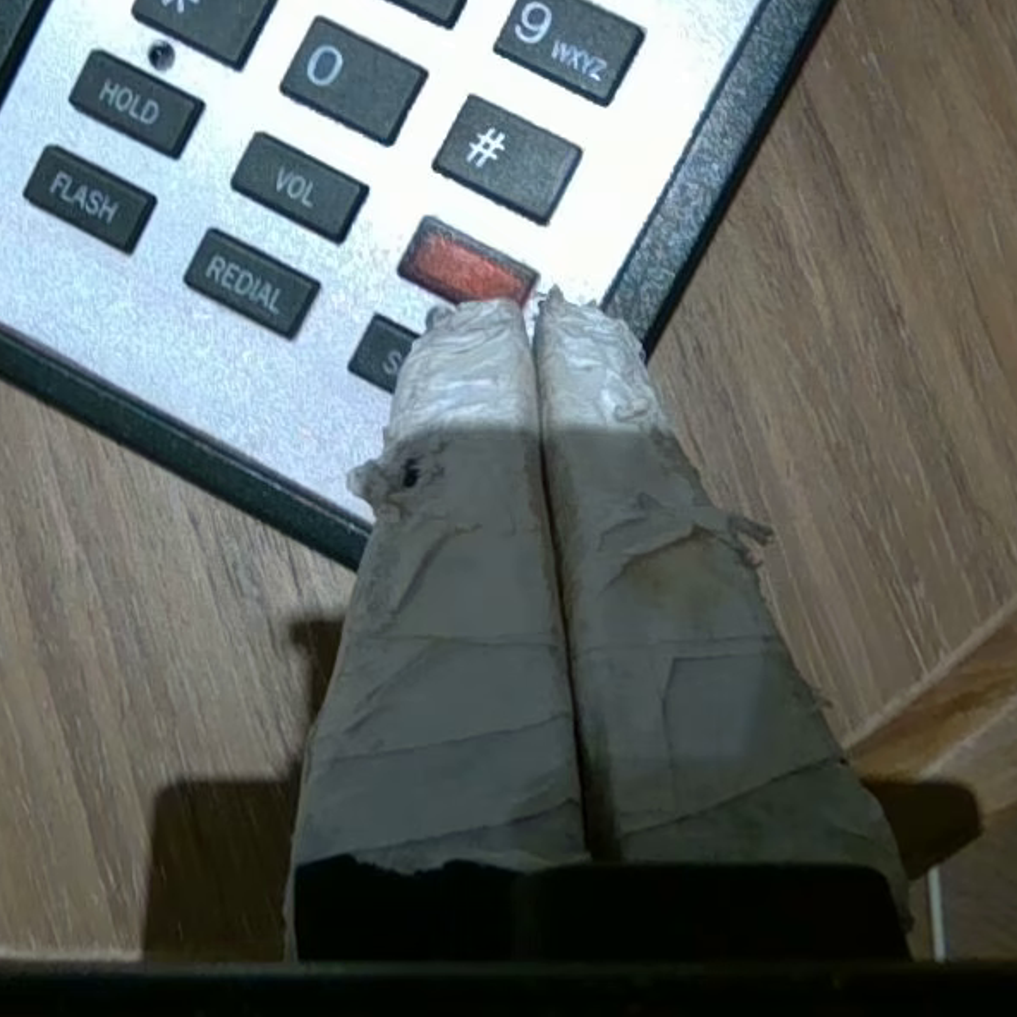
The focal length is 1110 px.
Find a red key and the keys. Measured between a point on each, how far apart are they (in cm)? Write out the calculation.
Red key: at (462, 261), depth ≈ 13.0 cm
Keys: at (359, 73), depth ≈ 12.9 cm
Gap across the image ≈ 2.5 cm
Depth gap = 13.0 − 12.9 = 0.1 cm
Straight-line distance = √(gap across the image² + depth gap²) = √(2.5² + 0.1²) = 2.5 cm
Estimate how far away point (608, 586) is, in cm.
8.3
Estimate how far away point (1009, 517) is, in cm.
15.5
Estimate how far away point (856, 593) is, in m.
0.154
